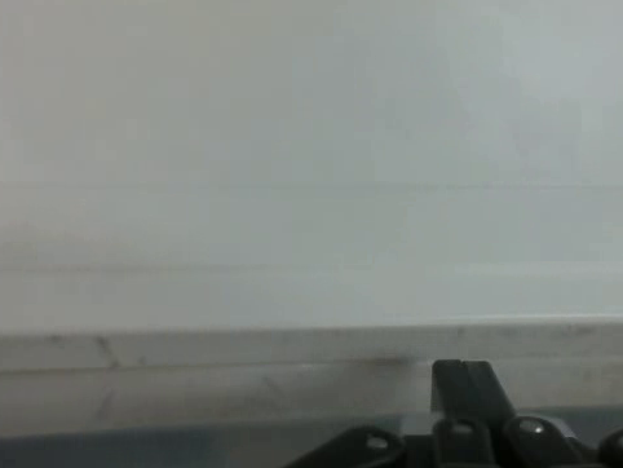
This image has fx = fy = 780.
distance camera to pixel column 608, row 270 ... 0.241m
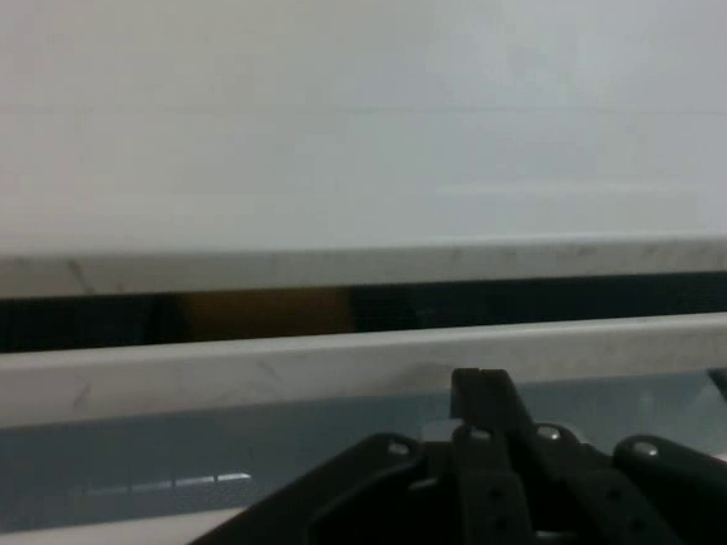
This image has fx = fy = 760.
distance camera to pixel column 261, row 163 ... 0.207m
